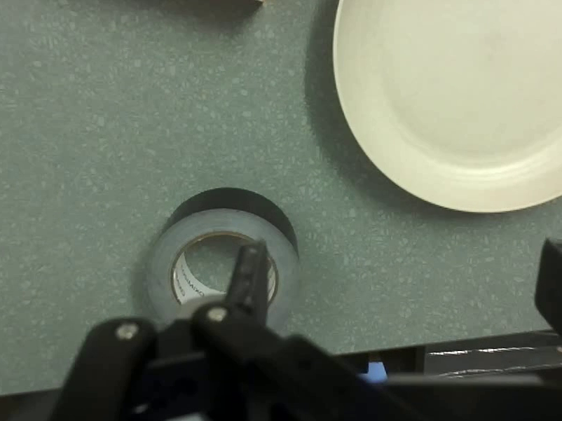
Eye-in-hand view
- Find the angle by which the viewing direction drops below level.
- approx. 69 deg
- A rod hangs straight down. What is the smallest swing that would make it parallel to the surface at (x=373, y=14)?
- approx. 73 deg
